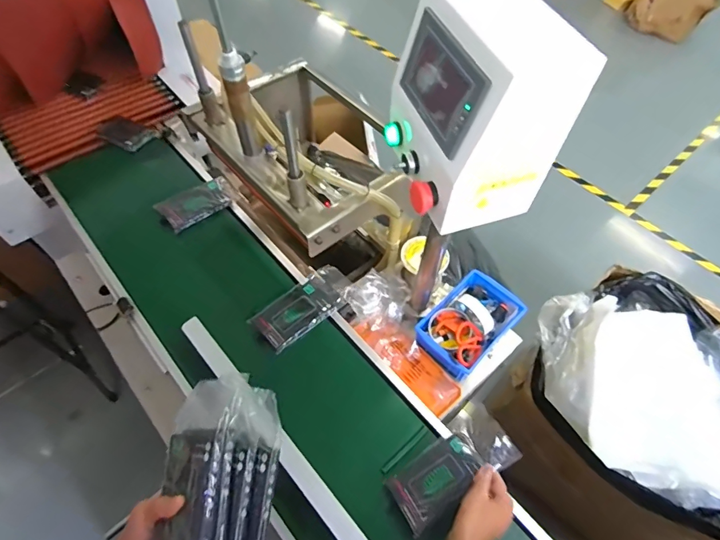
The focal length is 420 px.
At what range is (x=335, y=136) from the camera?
1694mm

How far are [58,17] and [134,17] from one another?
156 mm

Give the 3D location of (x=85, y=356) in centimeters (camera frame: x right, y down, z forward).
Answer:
(-85.6, 27.2, 131.7)

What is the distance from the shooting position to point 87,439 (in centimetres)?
129.7

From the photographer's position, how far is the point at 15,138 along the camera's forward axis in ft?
3.394

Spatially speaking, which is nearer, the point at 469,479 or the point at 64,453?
the point at 469,479

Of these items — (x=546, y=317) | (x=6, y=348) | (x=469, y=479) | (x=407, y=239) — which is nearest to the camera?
(x=469, y=479)

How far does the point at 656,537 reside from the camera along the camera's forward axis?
929 mm

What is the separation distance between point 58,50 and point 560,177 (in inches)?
79.33

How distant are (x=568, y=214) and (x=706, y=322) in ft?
3.679

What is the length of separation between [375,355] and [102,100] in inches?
37.88

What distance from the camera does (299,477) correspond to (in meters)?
0.608

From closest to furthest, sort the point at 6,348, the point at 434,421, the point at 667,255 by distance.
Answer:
the point at 434,421 < the point at 6,348 < the point at 667,255

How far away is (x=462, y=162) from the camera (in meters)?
0.424

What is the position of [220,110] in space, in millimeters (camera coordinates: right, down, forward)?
(-250, -286, 769)

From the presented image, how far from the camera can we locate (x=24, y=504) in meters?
1.215

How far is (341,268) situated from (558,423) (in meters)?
0.670

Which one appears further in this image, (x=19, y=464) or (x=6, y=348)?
(x=6, y=348)

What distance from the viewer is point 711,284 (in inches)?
69.53

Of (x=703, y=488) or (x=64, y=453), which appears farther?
(x=64, y=453)

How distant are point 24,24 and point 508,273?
203.1 centimetres

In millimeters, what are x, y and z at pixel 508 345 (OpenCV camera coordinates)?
(304, 154, 852)

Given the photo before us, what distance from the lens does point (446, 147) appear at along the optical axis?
1.450ft
